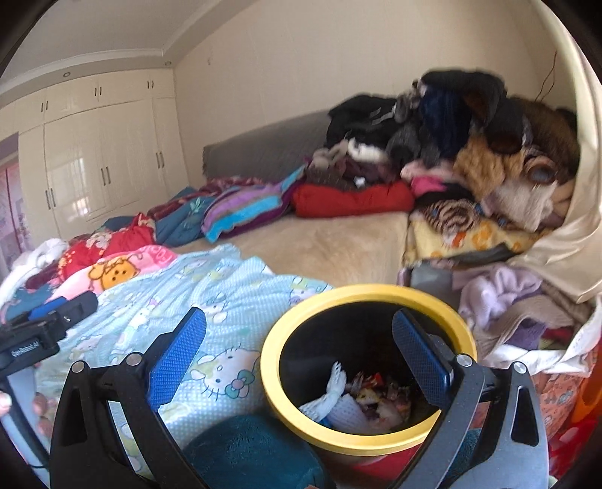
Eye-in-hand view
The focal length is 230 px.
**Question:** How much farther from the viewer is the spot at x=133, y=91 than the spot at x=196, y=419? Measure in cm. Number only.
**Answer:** 168.4

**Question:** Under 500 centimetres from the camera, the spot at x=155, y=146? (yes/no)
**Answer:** yes

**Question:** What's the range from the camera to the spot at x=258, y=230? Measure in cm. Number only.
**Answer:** 93.9

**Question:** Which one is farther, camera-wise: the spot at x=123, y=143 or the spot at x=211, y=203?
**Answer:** spot at x=123, y=143

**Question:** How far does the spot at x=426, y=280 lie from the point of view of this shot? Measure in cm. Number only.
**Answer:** 74.9

